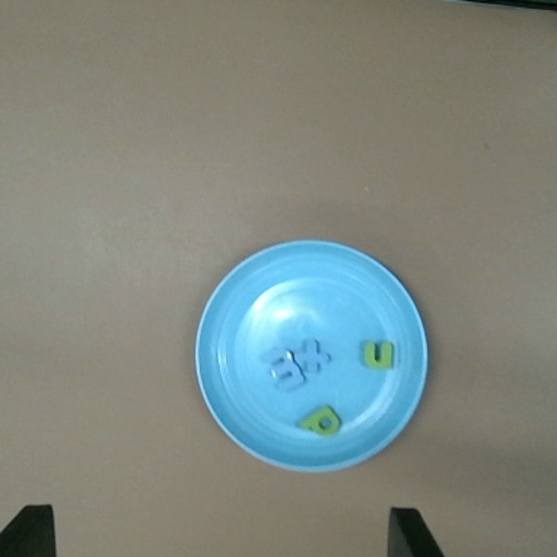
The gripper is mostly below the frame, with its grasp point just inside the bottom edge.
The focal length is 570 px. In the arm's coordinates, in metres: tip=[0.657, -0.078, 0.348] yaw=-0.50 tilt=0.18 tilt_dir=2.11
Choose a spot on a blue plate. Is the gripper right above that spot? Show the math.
Blue plate: at (252, 320)
Spot straight below the gripper: (307, 394)
Offset right in the image ≈ -0.047 m
Offset up in the image ≈ 0.068 m
Image right, in the arm's axes = (cos(yaw), sin(yaw)) = (cos(-0.50), sin(-0.50)) = (0.878, -0.479)
Image up, in the arm's axes = (-sin(yaw), cos(yaw)) = (0.479, 0.878)
Move = offset right * image right + offset up * image up = -0.047 * (0.878, -0.479) + 0.068 * (0.479, 0.878) = (-0.009, 0.082) m
Target = tip + move = (0.657, -0.078) + (-0.009, 0.082) = (0.648, 0.004) m
Distance to move = sqrt((-0.009)^2 + 0.082^2) = 0.082 m
Lined up (within 0.02 m)? 0.082 >= 0.02, so no
